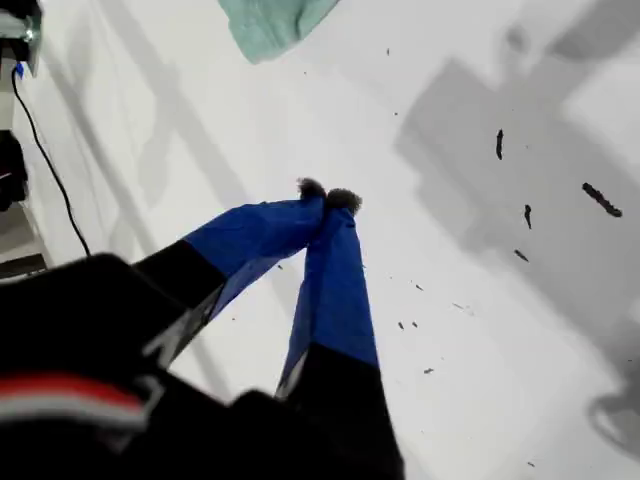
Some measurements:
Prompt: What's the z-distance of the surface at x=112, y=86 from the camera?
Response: The surface at x=112, y=86 sits about 0.423 m away.

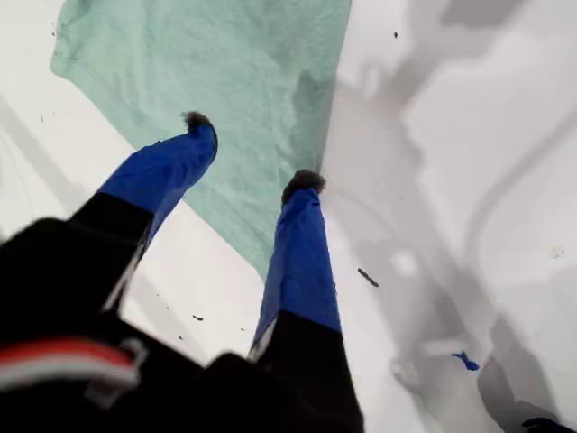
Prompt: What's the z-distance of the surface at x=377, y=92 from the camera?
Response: The surface at x=377, y=92 sits about 0.238 m away.

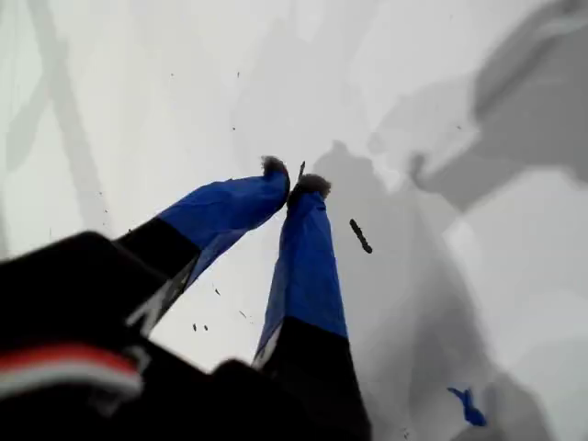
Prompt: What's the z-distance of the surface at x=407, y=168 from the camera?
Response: The surface at x=407, y=168 sits about 0.163 m away.

